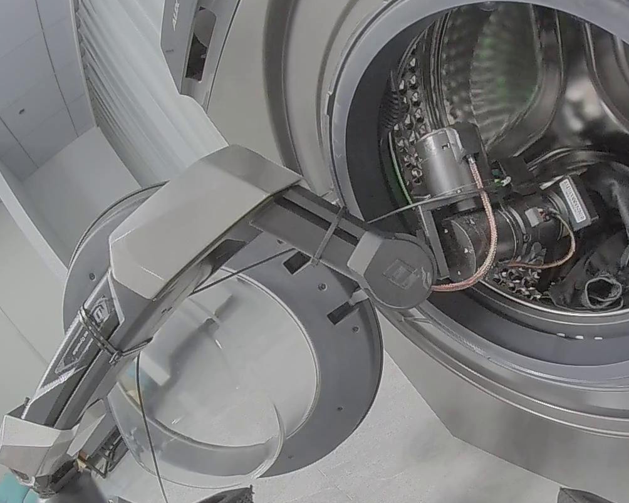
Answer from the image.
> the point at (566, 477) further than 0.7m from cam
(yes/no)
no
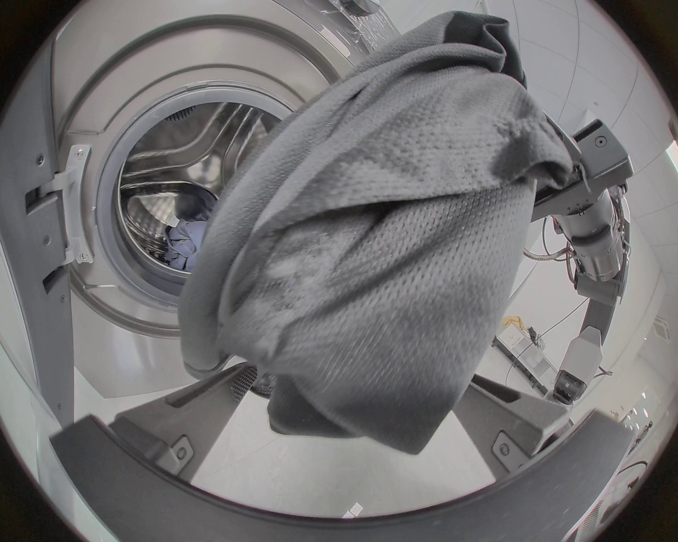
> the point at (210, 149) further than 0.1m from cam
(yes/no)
yes
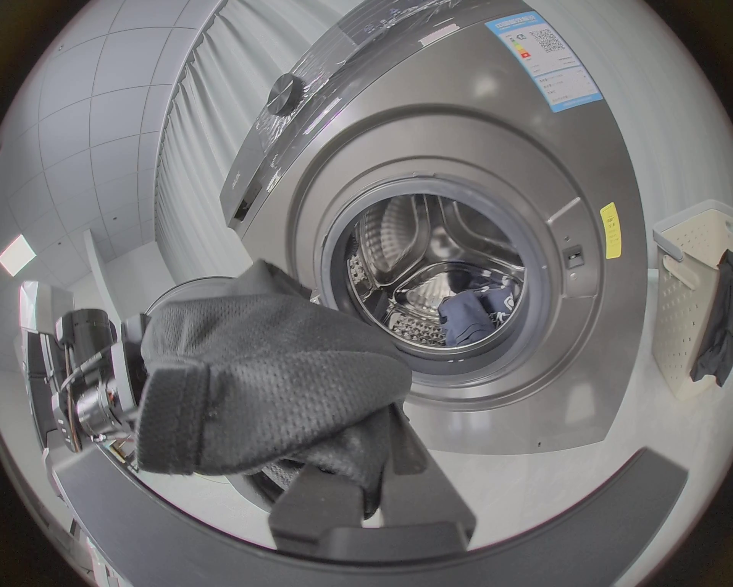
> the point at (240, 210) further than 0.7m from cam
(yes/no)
no
